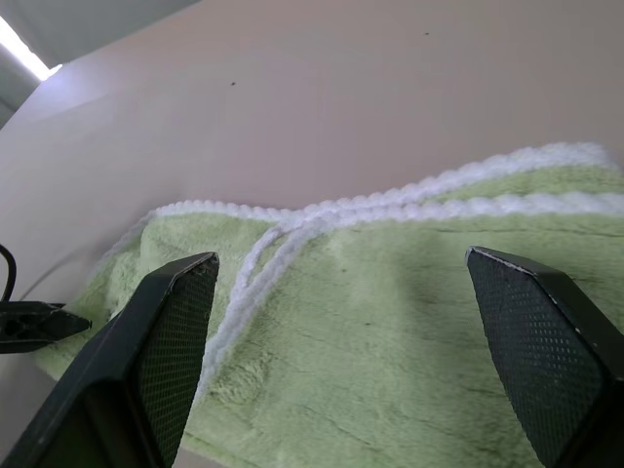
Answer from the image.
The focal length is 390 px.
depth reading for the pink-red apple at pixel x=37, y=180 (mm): pink-red apple not found
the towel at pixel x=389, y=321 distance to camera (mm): 128
